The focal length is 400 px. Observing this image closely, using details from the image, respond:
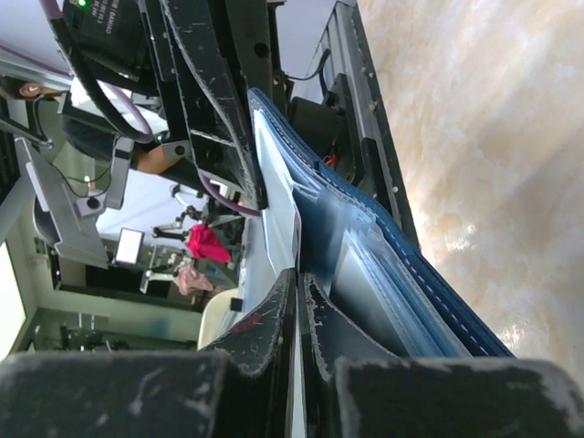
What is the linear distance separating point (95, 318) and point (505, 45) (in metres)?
5.333

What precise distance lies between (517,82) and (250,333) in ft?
0.663

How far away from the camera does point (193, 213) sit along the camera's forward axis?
10.319 feet

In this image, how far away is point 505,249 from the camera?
0.189 metres

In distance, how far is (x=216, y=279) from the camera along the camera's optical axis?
3507mm

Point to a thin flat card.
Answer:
[275,210]

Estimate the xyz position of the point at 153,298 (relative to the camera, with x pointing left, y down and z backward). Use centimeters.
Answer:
(170.7, 99.1, -495.2)

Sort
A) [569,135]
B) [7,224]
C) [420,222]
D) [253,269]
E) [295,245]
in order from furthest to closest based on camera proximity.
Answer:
[7,224], [253,269], [420,222], [569,135], [295,245]

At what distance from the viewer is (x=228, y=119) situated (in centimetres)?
18.4

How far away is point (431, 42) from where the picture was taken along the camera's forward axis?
12.16 inches

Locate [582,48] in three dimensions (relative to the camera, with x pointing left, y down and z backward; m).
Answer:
(-0.131, -0.077, -0.171)

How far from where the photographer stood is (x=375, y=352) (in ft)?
0.252

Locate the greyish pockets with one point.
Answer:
(370, 274)

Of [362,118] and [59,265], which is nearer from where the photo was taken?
[362,118]

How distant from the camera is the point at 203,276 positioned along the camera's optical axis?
3.351 metres

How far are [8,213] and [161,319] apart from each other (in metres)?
2.037

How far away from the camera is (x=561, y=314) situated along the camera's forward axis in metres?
0.153

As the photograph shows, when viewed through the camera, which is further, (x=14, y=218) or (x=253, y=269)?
(x=14, y=218)

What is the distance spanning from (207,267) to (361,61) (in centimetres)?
304.2
